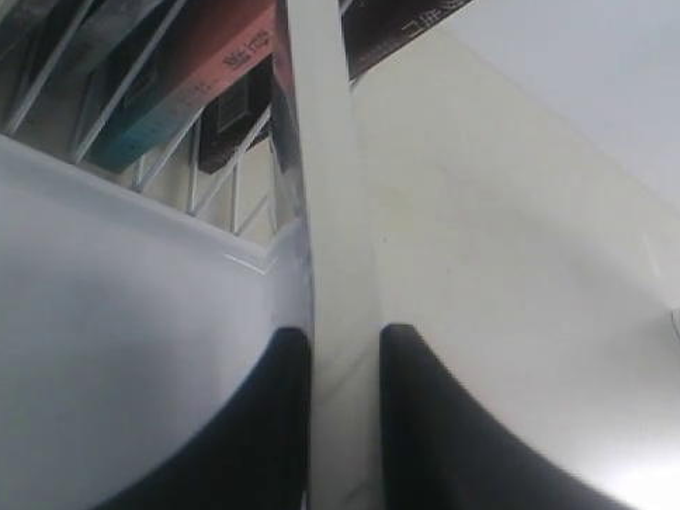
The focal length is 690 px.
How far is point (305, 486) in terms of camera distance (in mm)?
108

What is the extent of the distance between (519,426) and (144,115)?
0.348 metres

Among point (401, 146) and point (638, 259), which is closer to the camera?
point (401, 146)

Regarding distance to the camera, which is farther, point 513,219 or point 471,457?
point 513,219

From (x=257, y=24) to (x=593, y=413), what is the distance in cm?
47.7

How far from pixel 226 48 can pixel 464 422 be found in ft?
0.780

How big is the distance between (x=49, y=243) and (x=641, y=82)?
84.3 cm

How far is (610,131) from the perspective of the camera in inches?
39.34

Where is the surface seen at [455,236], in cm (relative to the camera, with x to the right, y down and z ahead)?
(9.7, -1.5, 57.8)

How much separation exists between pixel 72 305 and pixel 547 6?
0.679 m

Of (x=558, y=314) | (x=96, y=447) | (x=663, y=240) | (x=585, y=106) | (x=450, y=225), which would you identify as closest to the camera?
(x=96, y=447)

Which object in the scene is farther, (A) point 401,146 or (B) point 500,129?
(B) point 500,129

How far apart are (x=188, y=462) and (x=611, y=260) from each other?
2.753 ft

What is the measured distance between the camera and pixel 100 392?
28.7 cm

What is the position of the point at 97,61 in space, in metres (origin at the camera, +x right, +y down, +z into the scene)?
(-0.113, -0.090, 0.321)

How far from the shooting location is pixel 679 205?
47.29 inches

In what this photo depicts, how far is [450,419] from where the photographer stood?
8.5 cm

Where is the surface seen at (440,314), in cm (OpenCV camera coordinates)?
(7.3, 4.3, 50.5)

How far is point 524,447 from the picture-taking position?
0.078m

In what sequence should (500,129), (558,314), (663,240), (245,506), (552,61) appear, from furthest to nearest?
1. (663,240)
2. (552,61)
3. (500,129)
4. (558,314)
5. (245,506)

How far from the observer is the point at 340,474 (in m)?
0.107

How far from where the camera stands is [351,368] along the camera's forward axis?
0.109 meters

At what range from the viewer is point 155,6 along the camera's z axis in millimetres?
323
